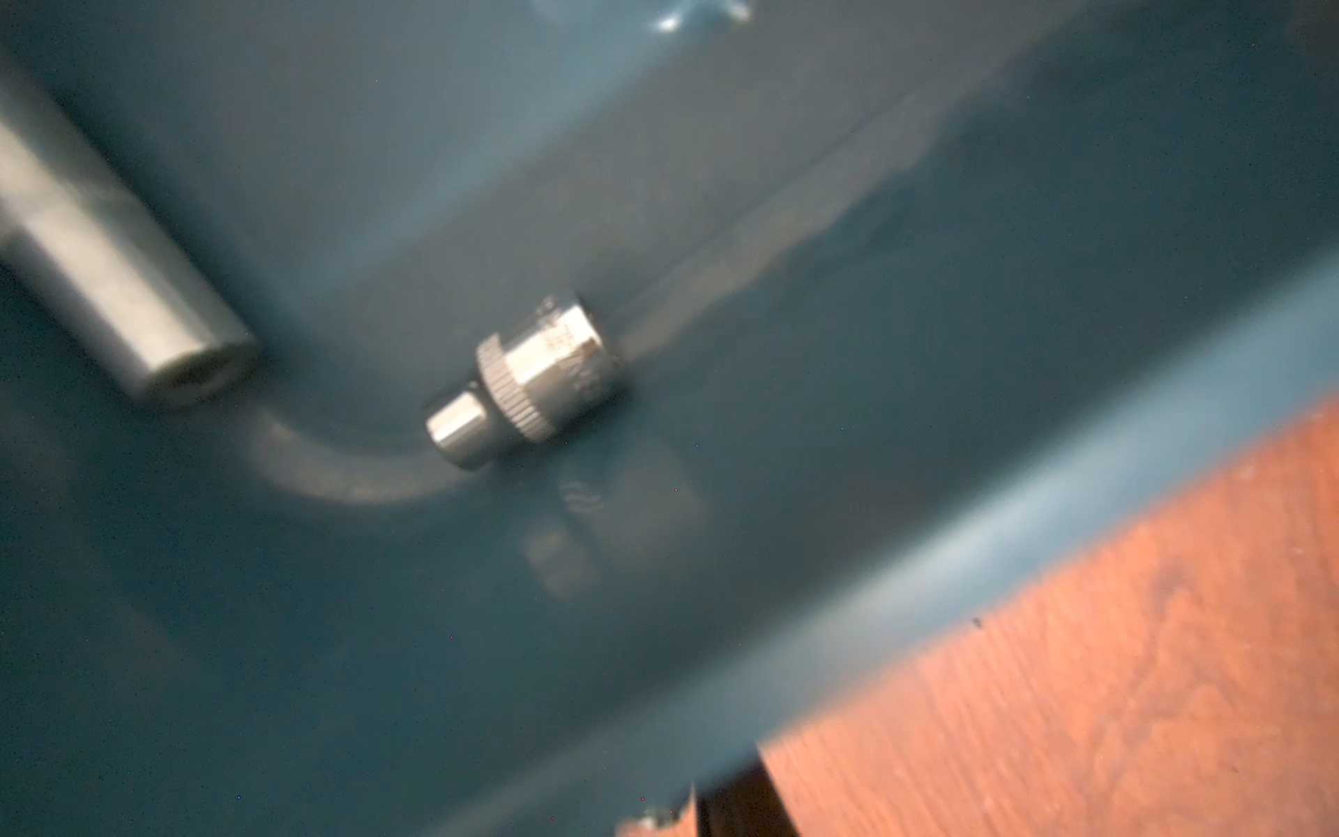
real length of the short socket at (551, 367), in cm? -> 2.9 cm
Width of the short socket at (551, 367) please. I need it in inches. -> 0.6 in
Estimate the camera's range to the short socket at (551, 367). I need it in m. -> 0.067 m
